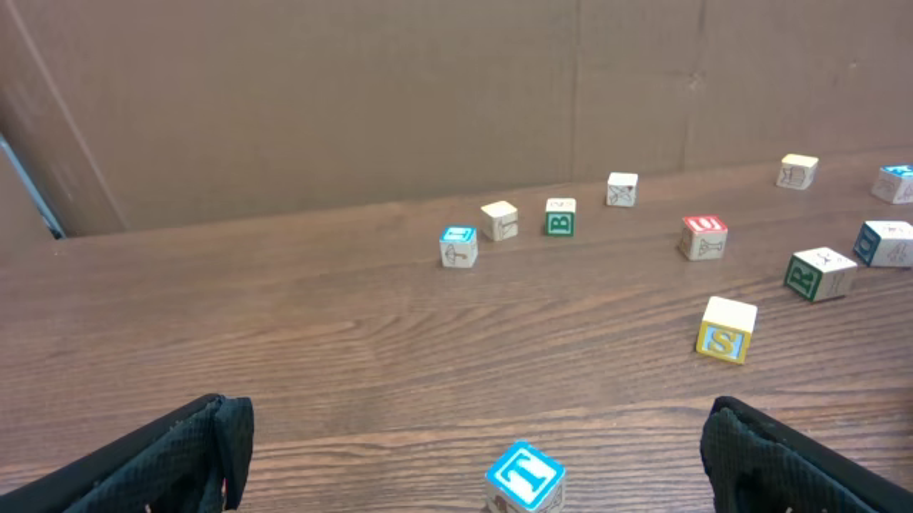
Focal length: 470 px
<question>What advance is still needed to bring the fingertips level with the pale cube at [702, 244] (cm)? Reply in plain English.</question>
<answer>The fingertips would come level with the pale cube at [702, 244] after a forward move of 31.6 centimetres.</answer>
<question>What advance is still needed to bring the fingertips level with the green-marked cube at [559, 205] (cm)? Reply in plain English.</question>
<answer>The fingertips would come level with the green-marked cube at [559, 205] after a forward move of 39.7 centimetres.</answer>
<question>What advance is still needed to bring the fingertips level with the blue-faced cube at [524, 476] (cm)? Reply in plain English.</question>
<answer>The fingertips would come level with the blue-faced cube at [524, 476] after a forward move of 8.7 centimetres.</answer>
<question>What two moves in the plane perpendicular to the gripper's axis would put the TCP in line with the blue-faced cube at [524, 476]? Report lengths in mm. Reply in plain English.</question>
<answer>To center the blue-faced cube at [524, 476] on the tool axis, the gripper moves 33 millimetres right and 126 millimetres down.</answer>
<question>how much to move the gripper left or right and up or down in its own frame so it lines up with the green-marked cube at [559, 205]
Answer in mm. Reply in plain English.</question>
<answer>The in-plane displacement from the gripper axis to the green-marked cube at [559, 205] amounts to 108 millimetres right and 96 millimetres down.</answer>
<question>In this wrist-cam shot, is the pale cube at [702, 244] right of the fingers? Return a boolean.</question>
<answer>true</answer>
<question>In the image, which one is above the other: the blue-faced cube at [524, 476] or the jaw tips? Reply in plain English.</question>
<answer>In the image, the jaw tips are above the blue-faced cube at [524, 476].</answer>
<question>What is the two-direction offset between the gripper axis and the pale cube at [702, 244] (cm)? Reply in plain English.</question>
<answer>To line the gripper up with the pale cube at [702, 244] in its own frame, it should move 22.4 centimetres right and 10.3 centimetres down.</answer>
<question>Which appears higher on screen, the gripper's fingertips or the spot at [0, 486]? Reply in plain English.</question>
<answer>In the camera image, the gripper's fingertips appear higher than the spot at [0, 486].</answer>
